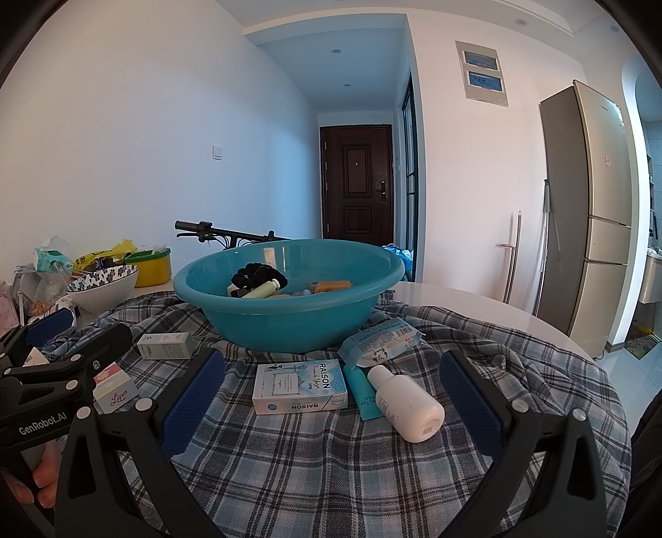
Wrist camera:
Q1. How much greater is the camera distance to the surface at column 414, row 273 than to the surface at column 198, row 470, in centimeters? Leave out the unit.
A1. 253

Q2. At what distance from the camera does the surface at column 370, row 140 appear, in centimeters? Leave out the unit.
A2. 378

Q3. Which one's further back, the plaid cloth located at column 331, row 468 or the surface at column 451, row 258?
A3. surface at column 451, row 258

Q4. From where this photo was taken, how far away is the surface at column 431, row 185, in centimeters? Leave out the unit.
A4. 141

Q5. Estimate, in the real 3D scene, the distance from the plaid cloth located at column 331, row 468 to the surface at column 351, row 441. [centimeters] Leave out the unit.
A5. 4

